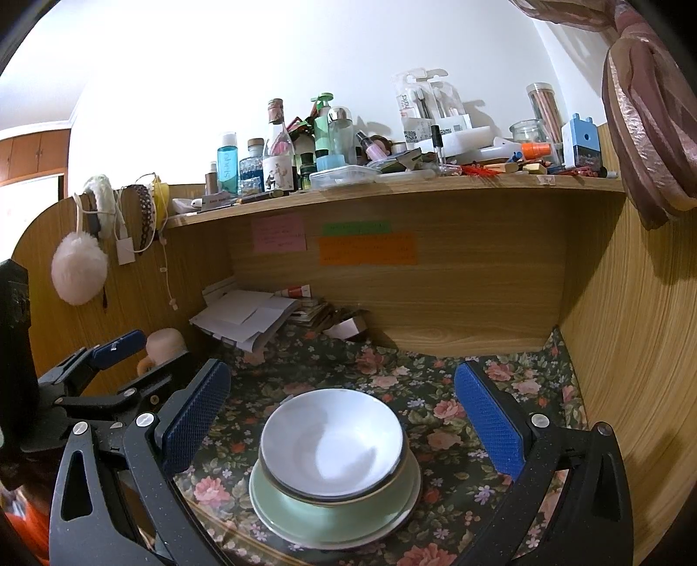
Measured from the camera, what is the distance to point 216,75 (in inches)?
21.39

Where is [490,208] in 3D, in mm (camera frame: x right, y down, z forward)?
(276, -148, 427)

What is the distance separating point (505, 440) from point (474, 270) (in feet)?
1.525

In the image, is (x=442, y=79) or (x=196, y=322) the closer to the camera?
(x=442, y=79)

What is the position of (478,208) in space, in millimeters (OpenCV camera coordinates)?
(253, -148, 437)

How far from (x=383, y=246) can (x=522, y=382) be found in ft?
1.271

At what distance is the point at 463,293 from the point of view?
49.4cm

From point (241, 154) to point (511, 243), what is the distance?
0.638m

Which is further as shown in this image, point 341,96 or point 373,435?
point 341,96

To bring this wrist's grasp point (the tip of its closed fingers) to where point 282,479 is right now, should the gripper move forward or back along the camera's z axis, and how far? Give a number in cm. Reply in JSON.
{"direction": "forward", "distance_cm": 6.7}

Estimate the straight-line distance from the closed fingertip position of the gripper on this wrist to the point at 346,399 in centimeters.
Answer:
19.8

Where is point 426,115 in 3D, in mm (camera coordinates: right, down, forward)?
(146, -299, 377)

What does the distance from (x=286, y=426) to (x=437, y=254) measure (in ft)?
1.302

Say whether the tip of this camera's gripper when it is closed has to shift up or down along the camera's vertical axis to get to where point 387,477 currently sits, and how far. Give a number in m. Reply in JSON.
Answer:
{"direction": "down", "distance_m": 0.135}

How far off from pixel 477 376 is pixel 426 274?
1.438ft

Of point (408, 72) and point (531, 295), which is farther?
point (531, 295)

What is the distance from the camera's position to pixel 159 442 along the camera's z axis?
0.056m

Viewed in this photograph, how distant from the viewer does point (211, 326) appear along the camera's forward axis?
0.491 meters

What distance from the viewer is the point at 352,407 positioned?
0.981ft

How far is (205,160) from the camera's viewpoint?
0.631 metres

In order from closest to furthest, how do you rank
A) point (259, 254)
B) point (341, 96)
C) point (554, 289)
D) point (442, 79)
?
point (442, 79) → point (554, 289) → point (341, 96) → point (259, 254)

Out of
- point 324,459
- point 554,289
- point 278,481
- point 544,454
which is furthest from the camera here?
point 554,289

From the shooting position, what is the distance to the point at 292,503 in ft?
0.734

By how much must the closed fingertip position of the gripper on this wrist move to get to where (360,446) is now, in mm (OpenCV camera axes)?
(20, 143, 141)

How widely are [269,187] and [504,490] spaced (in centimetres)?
50.7

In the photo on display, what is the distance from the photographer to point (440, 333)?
0.534m

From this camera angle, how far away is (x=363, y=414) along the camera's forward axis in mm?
291
